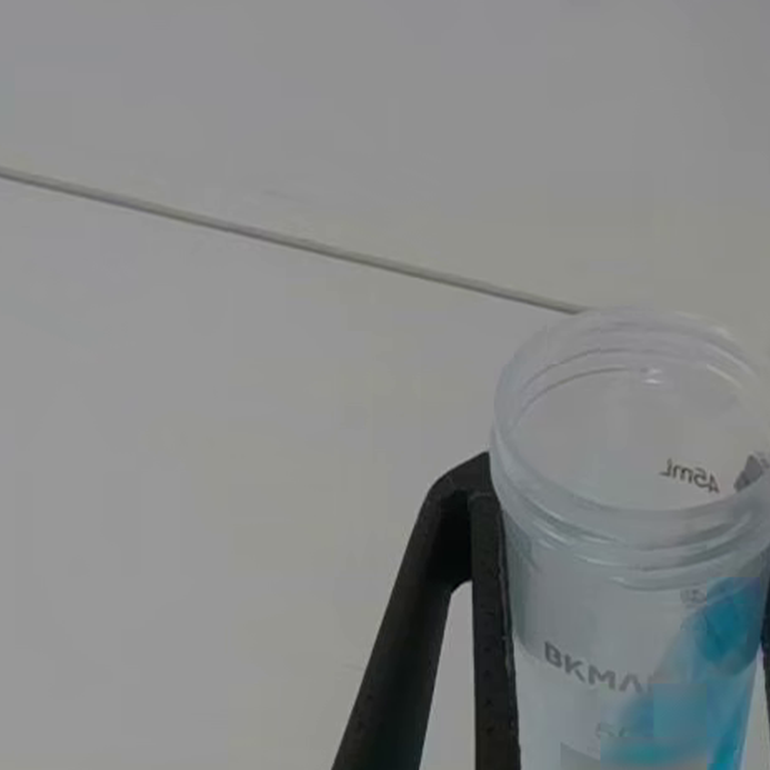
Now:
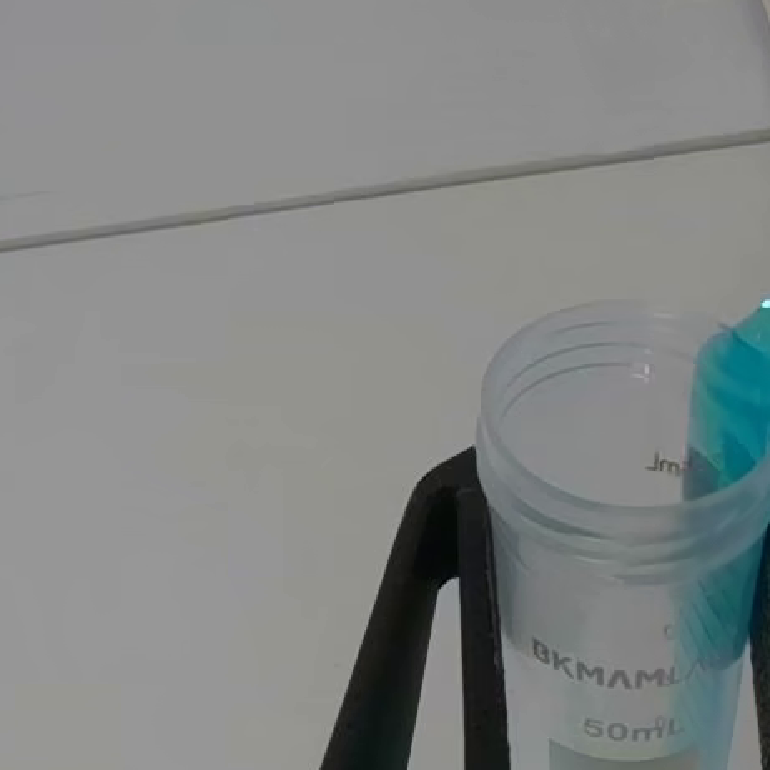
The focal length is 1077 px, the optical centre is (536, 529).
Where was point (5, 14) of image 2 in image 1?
[326, 42]
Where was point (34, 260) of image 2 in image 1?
[269, 254]
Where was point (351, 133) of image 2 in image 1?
[575, 255]
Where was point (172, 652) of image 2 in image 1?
[254, 636]
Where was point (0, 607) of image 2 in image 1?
[124, 538]
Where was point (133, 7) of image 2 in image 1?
[434, 78]
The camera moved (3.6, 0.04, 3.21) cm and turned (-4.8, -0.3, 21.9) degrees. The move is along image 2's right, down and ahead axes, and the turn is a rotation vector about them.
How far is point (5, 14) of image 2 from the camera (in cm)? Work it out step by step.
Match in image 1: (326, 42)
Lens distortion: small
Corrected for the turn = (326, 42) rotated by (4.8, 0.3, -21.9) degrees = (134, 51)
Shift in x = 134 - 5 = 129 px
Pixels from centre = 134 - 536 = -402 px
Depth = (focal length · move right - pixels from centre · move ahead) / shift = (1077 · 3.6 - (-402) · 3.21) / 129 = (3877.2 - (-1290.42)) / 129 = 5167.62 / 129 = 40.1 cm
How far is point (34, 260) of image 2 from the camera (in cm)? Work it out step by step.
Match in image 1: (269, 254)
Lens distortion: small
Corrected for the turn = (269, 254) rotated by (4.8, 0.3, -21.9) degrees = (167, 280)
Shift in x = 167 - 34 = 133 px
Pixels from centre = 167 - 536 = -369 px
Depth = (focal length · move right - pixels from centre · move ahead) / shift = (1077 · 3.6 - (-369) · 3.21) / 133 = (3877.2 - (-1184.49)) / 133 = 5061.69 / 133 = 38.1 cm
